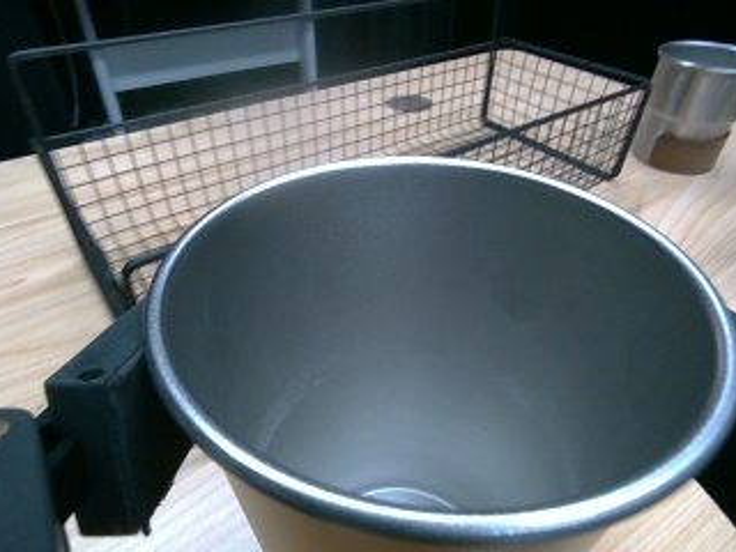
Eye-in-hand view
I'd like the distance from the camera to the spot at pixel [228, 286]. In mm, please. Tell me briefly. The depth is 90 mm.
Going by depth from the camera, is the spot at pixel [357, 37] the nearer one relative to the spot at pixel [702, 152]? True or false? False.
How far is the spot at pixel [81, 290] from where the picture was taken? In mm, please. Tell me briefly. Looks like 288 mm.
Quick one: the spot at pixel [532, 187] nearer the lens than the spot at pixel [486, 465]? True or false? True.
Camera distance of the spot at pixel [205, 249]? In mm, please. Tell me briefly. The spot at pixel [205, 249] sits about 84 mm away.
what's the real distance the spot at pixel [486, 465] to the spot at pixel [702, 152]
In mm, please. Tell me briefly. Best guess: 391 mm.
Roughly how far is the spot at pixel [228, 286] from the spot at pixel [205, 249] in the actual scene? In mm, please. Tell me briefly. Somewhere around 9 mm.
